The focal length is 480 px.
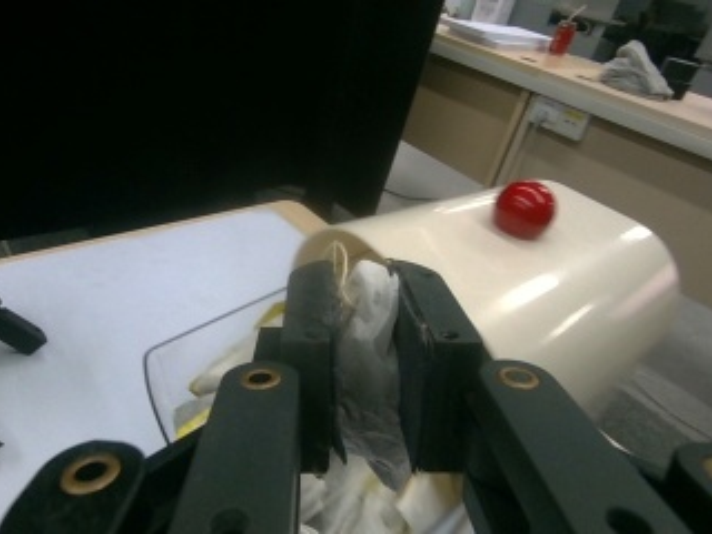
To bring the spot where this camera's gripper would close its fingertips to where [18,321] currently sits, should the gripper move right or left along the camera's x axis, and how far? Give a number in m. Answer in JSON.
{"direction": "left", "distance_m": 0.253}

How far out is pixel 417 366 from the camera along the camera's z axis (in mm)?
84

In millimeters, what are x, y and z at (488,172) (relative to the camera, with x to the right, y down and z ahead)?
(449, -324, 1697)

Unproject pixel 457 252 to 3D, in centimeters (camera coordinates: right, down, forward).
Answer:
(3.9, -0.6, 19.4)

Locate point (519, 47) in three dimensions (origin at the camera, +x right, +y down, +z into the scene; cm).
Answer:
(57.0, -77.0, 174.4)

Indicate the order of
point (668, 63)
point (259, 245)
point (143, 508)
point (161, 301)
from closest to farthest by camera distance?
point (143, 508)
point (161, 301)
point (259, 245)
point (668, 63)

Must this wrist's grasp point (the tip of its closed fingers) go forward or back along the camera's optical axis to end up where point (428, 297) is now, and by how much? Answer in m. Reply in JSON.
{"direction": "back", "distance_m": 0.020}

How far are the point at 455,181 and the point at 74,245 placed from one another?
2186mm

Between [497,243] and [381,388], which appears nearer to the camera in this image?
[381,388]

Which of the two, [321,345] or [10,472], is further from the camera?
[10,472]

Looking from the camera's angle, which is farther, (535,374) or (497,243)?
(497,243)

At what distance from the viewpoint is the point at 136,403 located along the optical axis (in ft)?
1.122

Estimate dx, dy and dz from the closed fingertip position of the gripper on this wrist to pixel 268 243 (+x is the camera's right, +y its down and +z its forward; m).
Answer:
(-0.101, -0.036, 0.441)

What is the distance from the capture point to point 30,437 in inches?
11.89

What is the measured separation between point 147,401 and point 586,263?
0.993 feet

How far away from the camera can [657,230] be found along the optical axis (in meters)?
1.399

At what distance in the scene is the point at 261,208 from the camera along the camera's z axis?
617 mm

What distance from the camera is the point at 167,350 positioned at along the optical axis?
0.390m

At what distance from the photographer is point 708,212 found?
1.304 metres

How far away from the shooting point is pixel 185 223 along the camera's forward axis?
549 millimetres

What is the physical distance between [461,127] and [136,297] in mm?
1491

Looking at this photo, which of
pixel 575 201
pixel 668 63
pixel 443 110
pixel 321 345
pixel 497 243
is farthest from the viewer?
pixel 443 110

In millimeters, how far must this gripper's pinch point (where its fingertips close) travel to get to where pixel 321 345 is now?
35

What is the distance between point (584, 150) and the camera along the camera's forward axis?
4.790ft

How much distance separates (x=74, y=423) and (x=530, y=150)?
1.534 meters

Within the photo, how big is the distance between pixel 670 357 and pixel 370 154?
1211mm

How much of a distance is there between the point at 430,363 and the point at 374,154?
140.4cm
